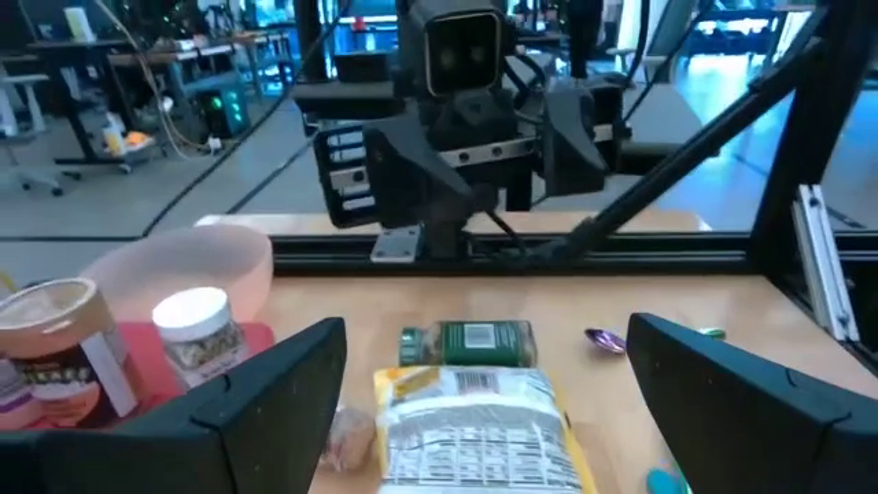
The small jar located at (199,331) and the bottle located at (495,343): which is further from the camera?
The bottle.
